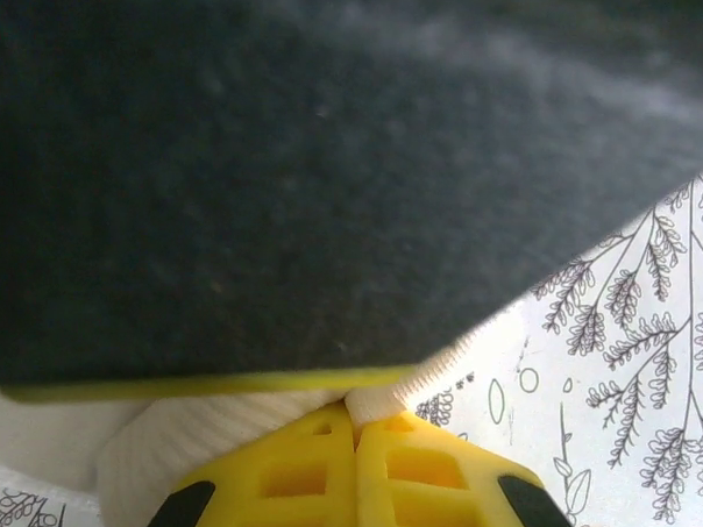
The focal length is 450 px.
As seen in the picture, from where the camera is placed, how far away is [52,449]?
0.100m

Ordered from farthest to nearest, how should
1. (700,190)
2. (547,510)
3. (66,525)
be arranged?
1. (700,190)
2. (66,525)
3. (547,510)

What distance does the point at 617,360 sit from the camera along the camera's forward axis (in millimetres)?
129

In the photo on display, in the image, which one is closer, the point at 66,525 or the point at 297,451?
the point at 297,451

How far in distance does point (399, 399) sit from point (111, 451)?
6.1cm

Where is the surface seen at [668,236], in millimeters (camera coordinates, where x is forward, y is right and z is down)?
(140, 98, -8)

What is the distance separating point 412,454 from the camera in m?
0.072

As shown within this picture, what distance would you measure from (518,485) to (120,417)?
8.7 cm

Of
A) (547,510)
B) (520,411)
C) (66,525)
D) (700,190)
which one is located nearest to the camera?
(547,510)

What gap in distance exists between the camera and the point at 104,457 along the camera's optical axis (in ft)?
0.307

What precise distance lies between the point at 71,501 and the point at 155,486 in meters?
0.035

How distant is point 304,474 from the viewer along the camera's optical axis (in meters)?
0.071

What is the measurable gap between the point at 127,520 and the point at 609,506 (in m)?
0.119

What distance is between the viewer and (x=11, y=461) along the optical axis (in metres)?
0.098

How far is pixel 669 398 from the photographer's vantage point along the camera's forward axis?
13.0cm

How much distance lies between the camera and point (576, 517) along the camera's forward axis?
12.0 centimetres

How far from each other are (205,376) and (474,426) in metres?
0.100

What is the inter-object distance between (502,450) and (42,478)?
0.110 m

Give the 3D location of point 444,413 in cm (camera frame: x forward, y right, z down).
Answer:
(11.8, 2.4, 3.9)

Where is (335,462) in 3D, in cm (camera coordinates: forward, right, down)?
(6.9, -0.2, 3.0)

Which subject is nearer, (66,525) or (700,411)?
(66,525)

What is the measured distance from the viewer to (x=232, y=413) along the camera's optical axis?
0.256ft
